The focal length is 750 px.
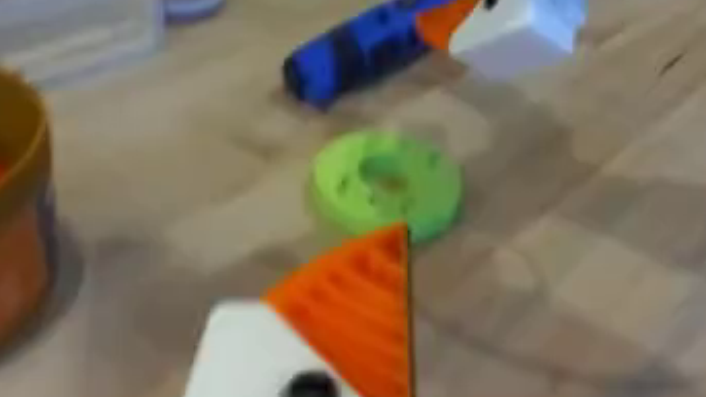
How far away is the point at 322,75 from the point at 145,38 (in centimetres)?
14.2

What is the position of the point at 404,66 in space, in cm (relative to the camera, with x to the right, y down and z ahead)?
(4.0, -10.1, 57.7)

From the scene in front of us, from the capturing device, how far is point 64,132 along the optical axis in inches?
18.62

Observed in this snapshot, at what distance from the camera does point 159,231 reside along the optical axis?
0.412m

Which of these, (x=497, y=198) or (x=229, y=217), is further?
(x=497, y=198)

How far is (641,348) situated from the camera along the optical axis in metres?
0.375

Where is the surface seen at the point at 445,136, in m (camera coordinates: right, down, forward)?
(0.064, -0.042, 0.509)

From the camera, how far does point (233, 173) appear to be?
0.456 metres

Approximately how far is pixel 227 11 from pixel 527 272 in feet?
1.151

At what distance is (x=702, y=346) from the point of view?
380mm

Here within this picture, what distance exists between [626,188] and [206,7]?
1.142ft

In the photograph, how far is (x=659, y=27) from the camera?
0.683m

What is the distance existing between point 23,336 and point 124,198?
0.105 m

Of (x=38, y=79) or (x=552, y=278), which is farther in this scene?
(x=38, y=79)

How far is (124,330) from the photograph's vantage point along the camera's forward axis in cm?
35.7

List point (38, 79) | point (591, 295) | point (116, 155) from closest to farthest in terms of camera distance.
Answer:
point (591, 295) → point (116, 155) → point (38, 79)

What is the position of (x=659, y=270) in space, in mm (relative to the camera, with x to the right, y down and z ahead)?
(178, 42, 422)

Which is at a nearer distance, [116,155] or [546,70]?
[116,155]

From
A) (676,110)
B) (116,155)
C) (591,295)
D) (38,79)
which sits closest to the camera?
(591,295)

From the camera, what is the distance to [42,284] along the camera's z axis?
338 mm

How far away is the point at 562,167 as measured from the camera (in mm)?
494

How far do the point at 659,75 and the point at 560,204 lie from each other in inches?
8.69

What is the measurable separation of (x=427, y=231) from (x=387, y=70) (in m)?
0.188
